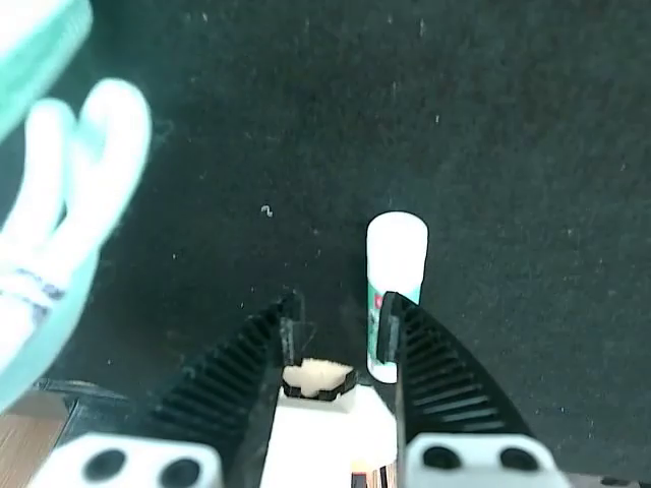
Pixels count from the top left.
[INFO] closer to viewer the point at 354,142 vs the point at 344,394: the point at 354,142
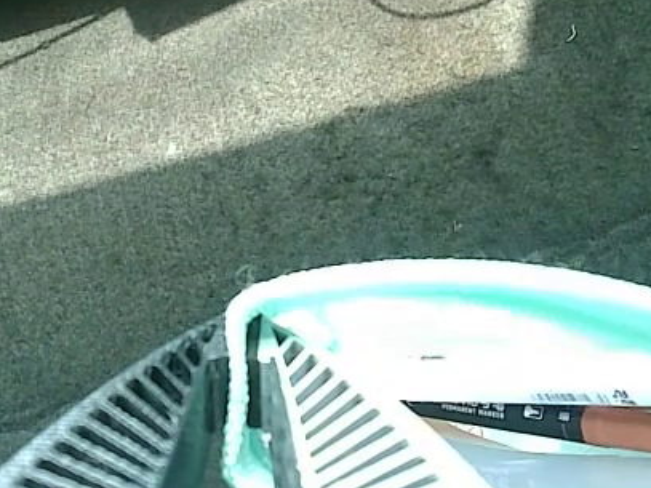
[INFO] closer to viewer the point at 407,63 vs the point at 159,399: the point at 159,399
